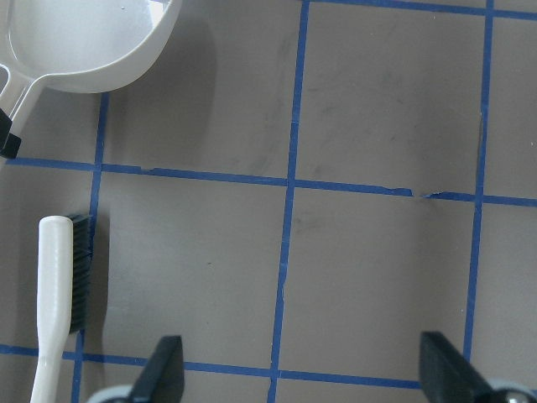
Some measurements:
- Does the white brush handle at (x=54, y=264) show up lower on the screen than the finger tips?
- No.
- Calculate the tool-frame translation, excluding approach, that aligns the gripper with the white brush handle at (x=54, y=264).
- The alignment correction needed for the white brush handle at (x=54, y=264) in the gripper's frame is 25.5 centimeters to the left and 3.8 centimeters down.
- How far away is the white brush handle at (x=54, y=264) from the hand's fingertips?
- About 37.6 centimeters from the white brush handle at (x=54, y=264).
